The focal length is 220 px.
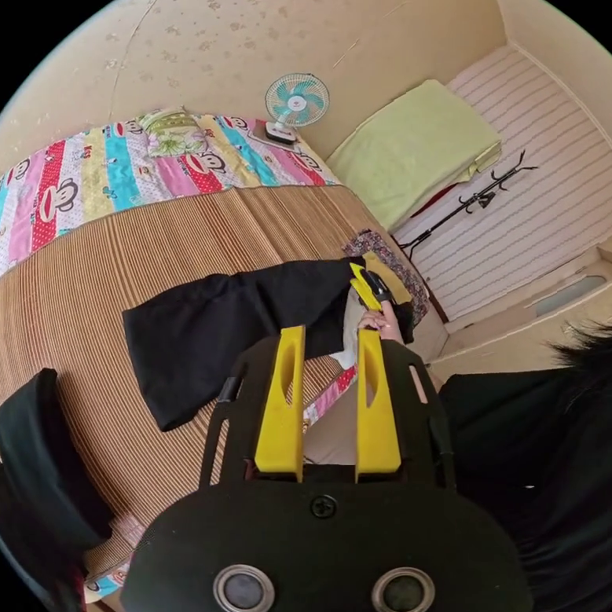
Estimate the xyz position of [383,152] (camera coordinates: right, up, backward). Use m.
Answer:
(0.665, 1.458, -1.724)

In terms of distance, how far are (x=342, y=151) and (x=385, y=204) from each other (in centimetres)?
71.9

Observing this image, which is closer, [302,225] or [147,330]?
[147,330]

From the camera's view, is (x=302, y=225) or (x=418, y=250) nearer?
(x=302, y=225)

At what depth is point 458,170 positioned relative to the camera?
145.1 centimetres

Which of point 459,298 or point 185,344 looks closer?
point 185,344

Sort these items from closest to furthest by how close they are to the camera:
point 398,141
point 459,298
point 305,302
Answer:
1. point 305,302
2. point 398,141
3. point 459,298

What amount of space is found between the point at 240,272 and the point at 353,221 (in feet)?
2.344

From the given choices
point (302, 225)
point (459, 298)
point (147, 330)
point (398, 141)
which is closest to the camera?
point (147, 330)

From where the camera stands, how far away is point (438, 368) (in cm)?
175.4

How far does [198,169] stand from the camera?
2.534 feet

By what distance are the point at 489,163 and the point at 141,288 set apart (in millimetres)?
2550

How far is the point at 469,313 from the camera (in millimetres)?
2238

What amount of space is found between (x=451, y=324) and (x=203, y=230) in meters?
2.846

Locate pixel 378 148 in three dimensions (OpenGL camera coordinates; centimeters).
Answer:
(62.0, 150.1, -174.2)

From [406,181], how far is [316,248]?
1.526 m

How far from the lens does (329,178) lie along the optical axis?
121.1cm

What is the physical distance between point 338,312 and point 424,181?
5.753 ft

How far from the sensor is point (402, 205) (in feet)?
6.111

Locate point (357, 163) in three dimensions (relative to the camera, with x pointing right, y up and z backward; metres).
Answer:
(0.464, 1.417, -1.923)

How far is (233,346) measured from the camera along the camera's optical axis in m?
0.536

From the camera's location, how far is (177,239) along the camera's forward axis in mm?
601

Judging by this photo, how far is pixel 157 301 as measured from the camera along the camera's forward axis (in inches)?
19.48
